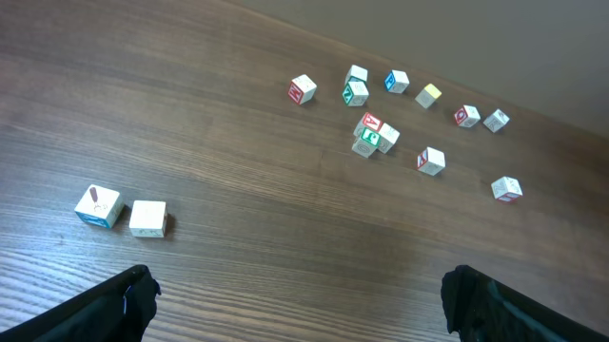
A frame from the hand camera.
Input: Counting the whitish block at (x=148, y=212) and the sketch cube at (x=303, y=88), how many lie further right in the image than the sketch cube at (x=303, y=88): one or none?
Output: None
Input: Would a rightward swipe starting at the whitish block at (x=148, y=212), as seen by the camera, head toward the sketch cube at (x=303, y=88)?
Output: Yes
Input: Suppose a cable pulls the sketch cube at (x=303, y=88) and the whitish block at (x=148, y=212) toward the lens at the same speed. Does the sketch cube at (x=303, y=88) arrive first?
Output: No
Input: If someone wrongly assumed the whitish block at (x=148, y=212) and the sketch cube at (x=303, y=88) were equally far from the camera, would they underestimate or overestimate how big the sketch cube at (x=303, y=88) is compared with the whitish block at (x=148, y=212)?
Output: Underestimate
